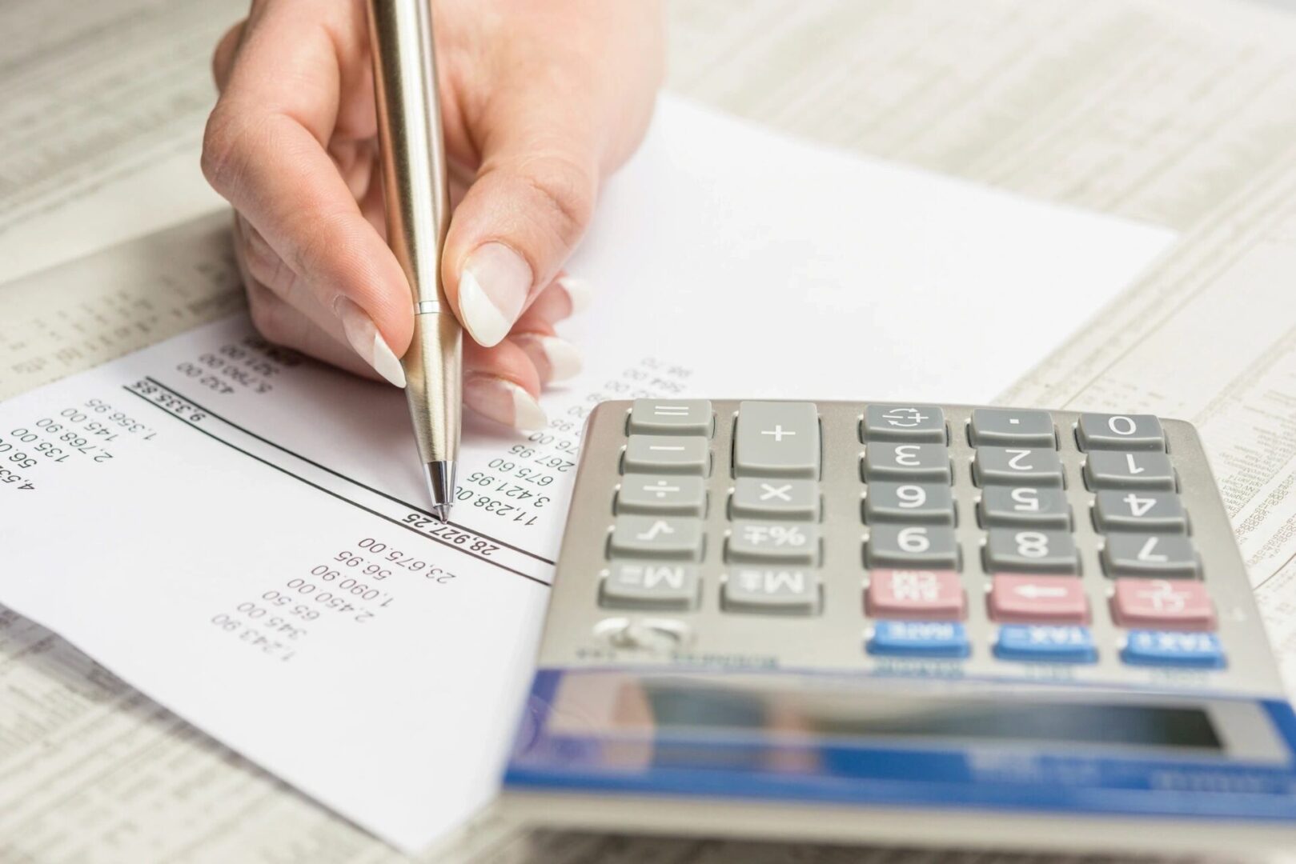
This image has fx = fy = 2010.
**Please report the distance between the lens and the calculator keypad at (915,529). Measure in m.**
about 0.311 metres

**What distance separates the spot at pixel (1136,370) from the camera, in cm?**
about 38.1 centimetres

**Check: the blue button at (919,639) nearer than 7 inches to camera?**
nope

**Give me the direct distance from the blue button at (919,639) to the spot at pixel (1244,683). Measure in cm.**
about 4.6 centimetres

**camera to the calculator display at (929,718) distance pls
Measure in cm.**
about 28.2 centimetres

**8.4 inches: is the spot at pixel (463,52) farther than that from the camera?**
yep

